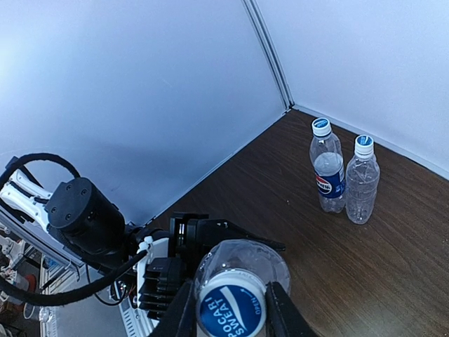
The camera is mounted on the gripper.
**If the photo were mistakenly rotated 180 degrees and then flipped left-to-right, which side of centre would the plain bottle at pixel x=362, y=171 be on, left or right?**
Right.

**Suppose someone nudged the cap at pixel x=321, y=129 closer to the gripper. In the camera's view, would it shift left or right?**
Left.

